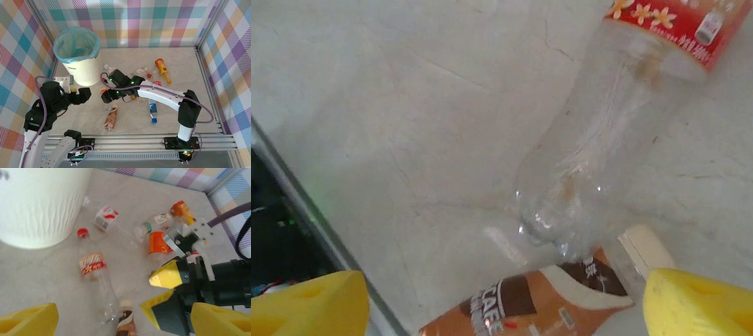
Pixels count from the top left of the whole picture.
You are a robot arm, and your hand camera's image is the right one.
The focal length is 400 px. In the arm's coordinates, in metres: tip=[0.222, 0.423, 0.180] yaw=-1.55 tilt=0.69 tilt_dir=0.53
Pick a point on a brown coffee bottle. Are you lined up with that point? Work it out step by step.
Brown coffee bottle: pixel (524, 327)
Where the gripper would land if lowered vertically: (604, 229)
Offset right in the image ≈ -0.037 m
Offset up in the image ≈ -0.047 m
Image right, in the arm's axes = (cos(yaw), sin(yaw)) = (cos(-1.55), sin(-1.55)) = (0.021, -1.000)
Image up, in the arm's axes = (-sin(yaw), cos(yaw)) = (1.000, 0.021)
Move = offset right × image right + offset up × image up = -0.037 × (0.021, -1.000) + (-0.047) × (1.000, 0.021) = (-0.048, 0.036) m
Goal = tip + move = (0.222, 0.423) + (-0.048, 0.036) = (0.174, 0.459) m
Distance to move = √((-0.048)² + 0.036²) = 0.060 m
Lined up (within 0.02 m)? 0.060 ≥ 0.02, so no
